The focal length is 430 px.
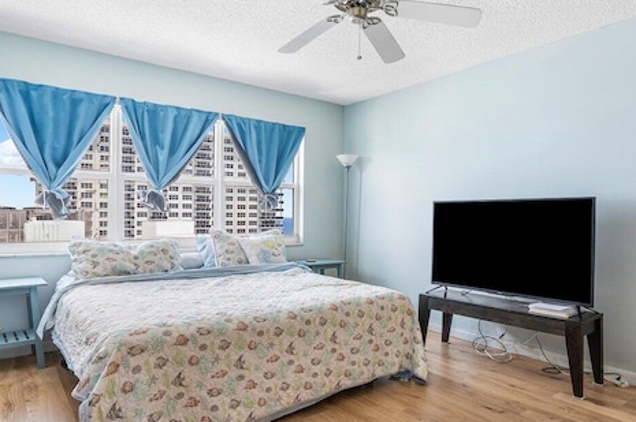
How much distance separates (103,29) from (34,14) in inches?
16.3

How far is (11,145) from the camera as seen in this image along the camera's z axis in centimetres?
360

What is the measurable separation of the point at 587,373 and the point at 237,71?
153 inches

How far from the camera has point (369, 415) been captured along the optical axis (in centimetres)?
242

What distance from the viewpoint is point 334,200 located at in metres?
5.31

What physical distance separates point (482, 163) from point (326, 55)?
65.1 inches

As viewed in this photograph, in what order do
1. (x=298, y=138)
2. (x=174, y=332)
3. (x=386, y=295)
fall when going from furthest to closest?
(x=298, y=138), (x=386, y=295), (x=174, y=332)

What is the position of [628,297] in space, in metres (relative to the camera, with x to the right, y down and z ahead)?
(2.14, 0.60, 2.88)

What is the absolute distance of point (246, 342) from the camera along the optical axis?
88.1 inches

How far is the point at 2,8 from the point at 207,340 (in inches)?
106

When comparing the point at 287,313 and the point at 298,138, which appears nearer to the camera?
the point at 287,313

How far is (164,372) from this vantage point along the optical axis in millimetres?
1972

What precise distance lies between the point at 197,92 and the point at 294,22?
1.60m

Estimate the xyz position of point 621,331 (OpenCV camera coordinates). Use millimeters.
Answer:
(2128, 844, 2910)

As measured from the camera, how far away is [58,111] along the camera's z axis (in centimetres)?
360

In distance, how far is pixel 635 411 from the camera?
95.4 inches

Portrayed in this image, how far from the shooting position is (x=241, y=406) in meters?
2.17

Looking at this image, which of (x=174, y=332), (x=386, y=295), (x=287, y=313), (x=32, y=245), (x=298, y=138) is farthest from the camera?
(x=298, y=138)

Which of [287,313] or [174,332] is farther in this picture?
[287,313]

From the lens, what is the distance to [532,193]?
3473mm

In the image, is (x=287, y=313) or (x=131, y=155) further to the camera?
(x=131, y=155)

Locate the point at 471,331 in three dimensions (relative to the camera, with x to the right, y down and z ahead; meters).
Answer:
(1.40, 1.10, 3.85)

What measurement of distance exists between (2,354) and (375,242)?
3.52 meters
